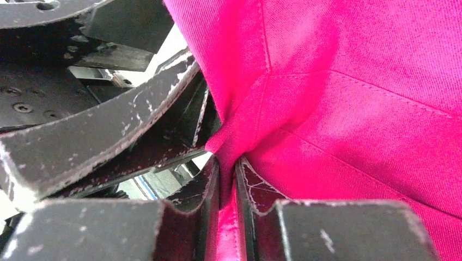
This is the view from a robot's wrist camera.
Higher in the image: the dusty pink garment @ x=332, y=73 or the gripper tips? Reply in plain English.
In the image, the dusty pink garment @ x=332, y=73 appears higher than the gripper tips.

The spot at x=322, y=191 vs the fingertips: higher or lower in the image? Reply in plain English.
The spot at x=322, y=191 is lower in the image.

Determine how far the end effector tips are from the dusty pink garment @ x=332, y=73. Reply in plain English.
Around 3.1 in to the dusty pink garment @ x=332, y=73.

